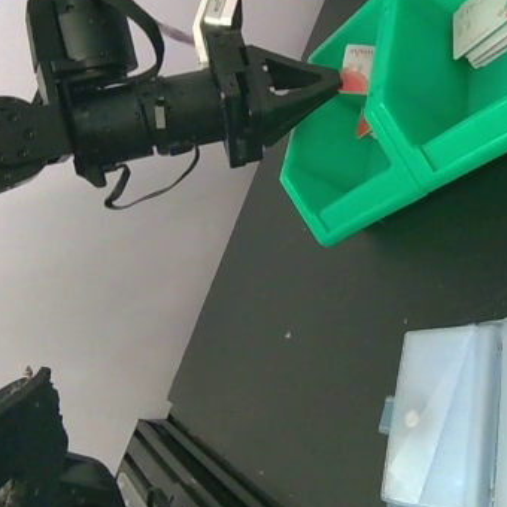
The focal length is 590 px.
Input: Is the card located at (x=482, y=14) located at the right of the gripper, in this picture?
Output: yes
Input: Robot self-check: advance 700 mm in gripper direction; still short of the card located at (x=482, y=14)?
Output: no
